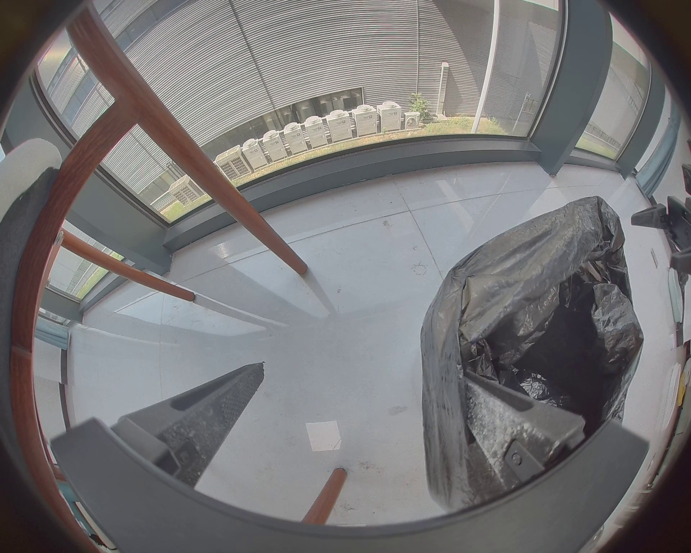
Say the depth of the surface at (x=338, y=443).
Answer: 270 mm.
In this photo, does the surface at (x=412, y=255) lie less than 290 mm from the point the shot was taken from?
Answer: No.
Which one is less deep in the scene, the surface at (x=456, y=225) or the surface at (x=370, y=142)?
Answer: The surface at (x=456, y=225).
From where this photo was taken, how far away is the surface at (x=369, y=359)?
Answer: 323 mm.
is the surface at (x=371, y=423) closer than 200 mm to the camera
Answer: No.
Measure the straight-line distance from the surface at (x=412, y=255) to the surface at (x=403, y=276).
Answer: 54 mm.
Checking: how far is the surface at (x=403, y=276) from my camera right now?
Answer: 372 mm.
